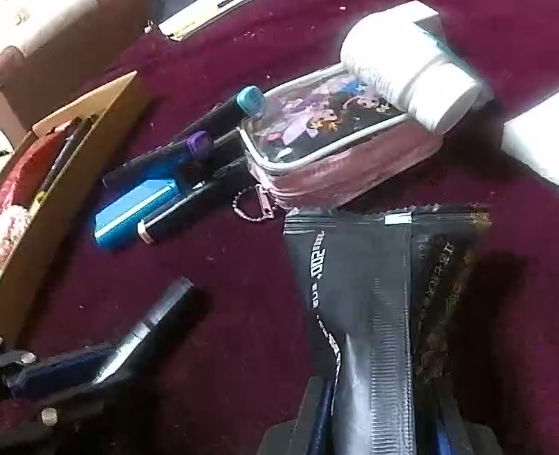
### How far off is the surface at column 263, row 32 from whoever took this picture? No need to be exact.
450 millimetres.

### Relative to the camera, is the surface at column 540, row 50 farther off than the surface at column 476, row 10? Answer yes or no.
No.

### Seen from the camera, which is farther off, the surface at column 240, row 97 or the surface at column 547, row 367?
The surface at column 240, row 97.

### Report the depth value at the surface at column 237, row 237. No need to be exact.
221 millimetres.

